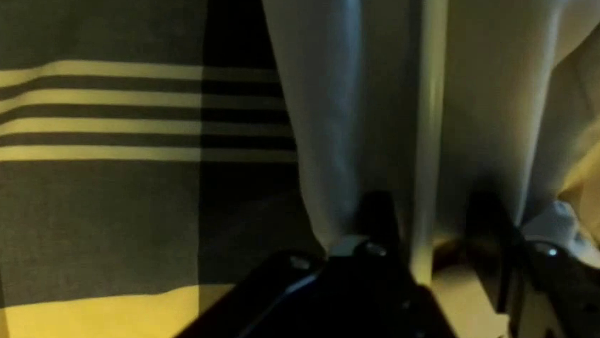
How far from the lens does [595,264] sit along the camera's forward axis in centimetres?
15.9

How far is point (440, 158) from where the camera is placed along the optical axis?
15.7 cm

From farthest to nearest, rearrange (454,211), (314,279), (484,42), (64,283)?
(64,283)
(454,211)
(484,42)
(314,279)

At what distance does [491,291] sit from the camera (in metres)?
0.144

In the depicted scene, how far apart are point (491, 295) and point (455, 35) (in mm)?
74

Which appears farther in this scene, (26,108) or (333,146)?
(26,108)

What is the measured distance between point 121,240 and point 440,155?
0.131m

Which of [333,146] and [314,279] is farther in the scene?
[333,146]

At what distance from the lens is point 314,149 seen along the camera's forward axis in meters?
0.157

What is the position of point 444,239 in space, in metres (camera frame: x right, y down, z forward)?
(0.047, 0.023, 0.166)

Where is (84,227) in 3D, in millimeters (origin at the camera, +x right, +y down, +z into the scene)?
(-83, 23, 208)

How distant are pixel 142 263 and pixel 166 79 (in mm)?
76

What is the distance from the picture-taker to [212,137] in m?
0.210

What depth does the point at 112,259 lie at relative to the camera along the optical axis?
21.4cm

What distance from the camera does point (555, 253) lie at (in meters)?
0.122

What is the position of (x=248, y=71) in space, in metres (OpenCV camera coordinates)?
(-0.020, -0.038, 0.206)

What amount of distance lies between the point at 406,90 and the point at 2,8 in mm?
138

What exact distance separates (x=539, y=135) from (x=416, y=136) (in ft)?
0.134

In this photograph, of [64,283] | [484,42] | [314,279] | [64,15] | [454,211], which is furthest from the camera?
[64,283]

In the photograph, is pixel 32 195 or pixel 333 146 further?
pixel 32 195

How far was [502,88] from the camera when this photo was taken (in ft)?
0.469

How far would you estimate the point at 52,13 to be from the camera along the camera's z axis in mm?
186

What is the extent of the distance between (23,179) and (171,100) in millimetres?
61
